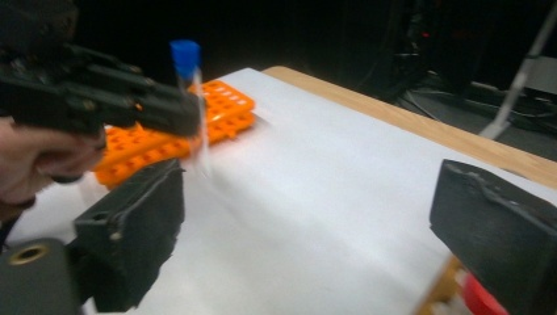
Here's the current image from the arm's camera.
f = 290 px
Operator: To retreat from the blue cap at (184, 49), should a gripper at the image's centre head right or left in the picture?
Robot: right
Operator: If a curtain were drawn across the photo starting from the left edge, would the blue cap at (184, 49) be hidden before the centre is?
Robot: yes
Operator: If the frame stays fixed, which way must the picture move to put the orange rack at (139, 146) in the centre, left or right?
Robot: right
